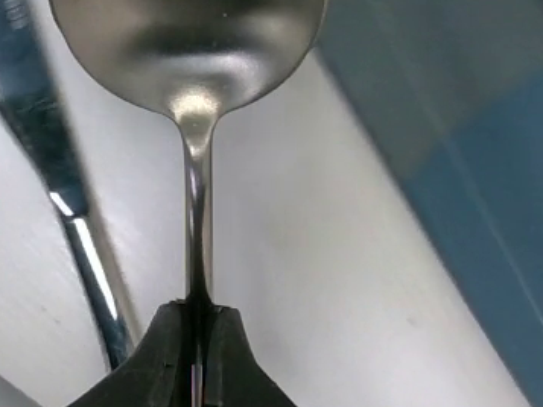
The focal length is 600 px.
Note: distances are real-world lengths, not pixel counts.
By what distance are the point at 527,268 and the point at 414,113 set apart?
0.273 feet

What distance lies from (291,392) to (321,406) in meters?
0.016

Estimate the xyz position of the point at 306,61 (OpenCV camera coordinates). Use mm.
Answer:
(10, -44, 189)

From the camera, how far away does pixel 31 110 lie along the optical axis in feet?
0.582

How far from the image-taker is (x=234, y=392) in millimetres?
89

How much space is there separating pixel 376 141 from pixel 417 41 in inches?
1.32

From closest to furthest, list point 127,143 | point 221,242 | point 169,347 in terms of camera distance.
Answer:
1. point 169,347
2. point 127,143
3. point 221,242

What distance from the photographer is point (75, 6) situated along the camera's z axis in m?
0.105

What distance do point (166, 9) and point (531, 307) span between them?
7.89 inches

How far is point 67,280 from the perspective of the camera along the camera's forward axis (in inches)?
8.03

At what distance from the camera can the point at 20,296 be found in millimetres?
203

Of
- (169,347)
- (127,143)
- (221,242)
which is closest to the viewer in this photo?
(169,347)

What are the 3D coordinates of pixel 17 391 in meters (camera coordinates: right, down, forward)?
(-0.098, 0.073, 0.219)

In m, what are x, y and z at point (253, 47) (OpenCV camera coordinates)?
(-0.004, -0.028, 0.112)

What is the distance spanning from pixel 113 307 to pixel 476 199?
0.136 meters

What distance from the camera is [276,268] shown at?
0.218 metres

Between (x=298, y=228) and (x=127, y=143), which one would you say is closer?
(x=127, y=143)

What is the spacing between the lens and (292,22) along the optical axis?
111 mm

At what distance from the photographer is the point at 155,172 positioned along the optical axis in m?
0.194

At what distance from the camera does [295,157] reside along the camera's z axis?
7.94 inches

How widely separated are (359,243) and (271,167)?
0.149 ft

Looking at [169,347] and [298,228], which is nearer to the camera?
[169,347]

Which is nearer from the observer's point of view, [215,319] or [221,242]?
[215,319]
